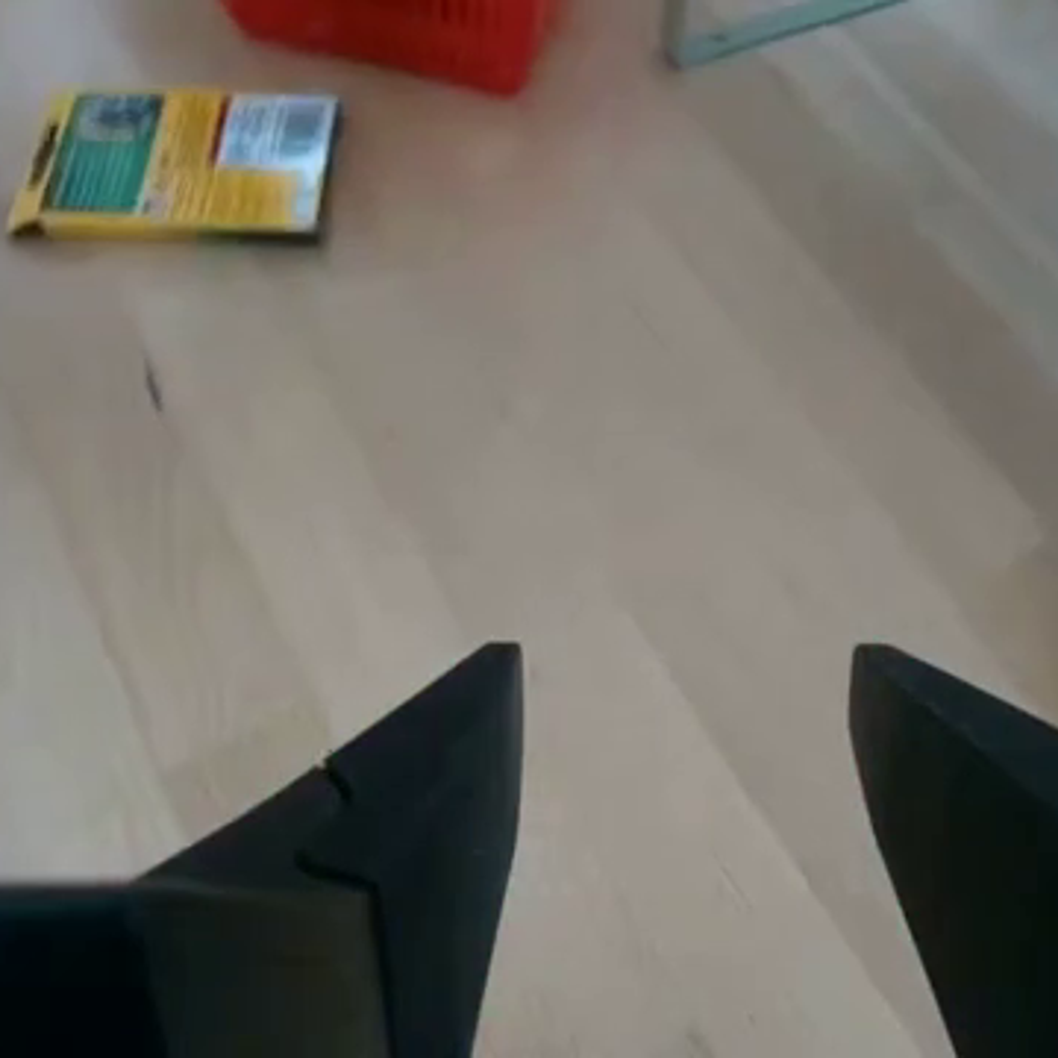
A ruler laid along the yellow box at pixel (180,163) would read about 11 cm.
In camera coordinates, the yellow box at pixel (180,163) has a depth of 35 cm.
